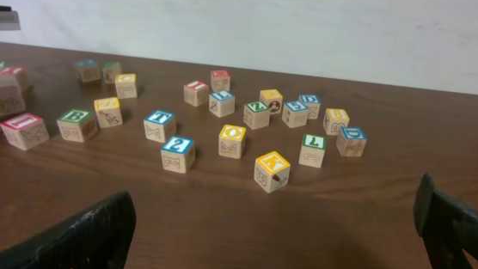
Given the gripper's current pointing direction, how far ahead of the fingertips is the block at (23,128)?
Ignoring sideways offset, the block at (23,128) is ahead of the fingertips along the approach axis by 216 millimetres.
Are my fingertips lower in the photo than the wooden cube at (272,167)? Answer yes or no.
Yes.
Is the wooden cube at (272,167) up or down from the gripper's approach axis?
In the gripper's own frame, the vertical direction toward the wooden cube at (272,167) is down.
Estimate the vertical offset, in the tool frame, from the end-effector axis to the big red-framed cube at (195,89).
For the arm to point straight at the big red-framed cube at (195,89), its up/down shift in the end effector's frame is 78 millimetres down.
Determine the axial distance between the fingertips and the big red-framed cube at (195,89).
To be level with the big red-framed cube at (195,89), the gripper must still advance 351 millimetres.
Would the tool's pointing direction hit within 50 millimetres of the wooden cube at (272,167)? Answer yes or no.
no
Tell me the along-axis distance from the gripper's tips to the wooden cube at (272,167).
Along where the gripper points, the separation between its tips and the wooden cube at (272,167) is 186 millimetres.
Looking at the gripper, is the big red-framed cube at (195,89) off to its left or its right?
The side of the gripper that the big red-framed cube at (195,89) is on is the left.
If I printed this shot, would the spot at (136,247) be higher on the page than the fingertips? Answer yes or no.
No.
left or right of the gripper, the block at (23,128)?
For alignment with the block at (23,128), the direction of travel is left.
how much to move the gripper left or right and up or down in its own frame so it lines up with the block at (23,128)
The sideways and vertical offset from the gripper's axis to the block at (23,128) is 295 millimetres left and 79 millimetres down.
